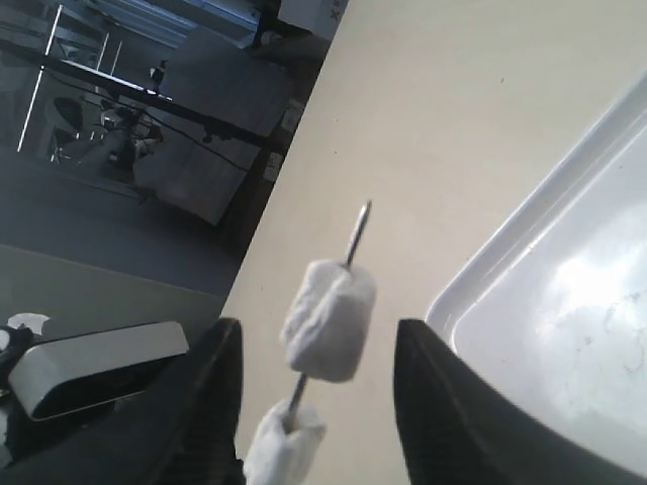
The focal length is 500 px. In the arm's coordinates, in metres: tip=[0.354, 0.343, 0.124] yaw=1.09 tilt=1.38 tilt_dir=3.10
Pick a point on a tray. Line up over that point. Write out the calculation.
Tray: pixel (544, 312)
Spot straight below the gripper: (319, 353)
Gap right in the picture ≈ -0.038 m (as if seen from straight overhead; perspective puts the point's pixel right of the landing spot)
Gap up in the picture ≈ 0.070 m
Picture right, in the arm's axes = (cos(yaw), sin(yaw)) = (cos(1.09), sin(1.09)) = (0.462, 0.887)
Picture up, in the arm's axes = (-sin(yaw), cos(yaw)) = (-0.887, 0.462)
Move = gap right · picture right + gap up · picture up = -0.038 · (0.462, 0.887) + 0.070 · (-0.887, 0.462) = (-0.080, -0.001) m
Target = tip + move = (0.354, 0.343) + (-0.080, -0.001) = (0.274, 0.342) m
Length of the move = √((-0.080)² + (-0.001)²) = 0.080 m
Lined up to begin with (within 0.02 m)? 0.080 ≥ 0.02, so no
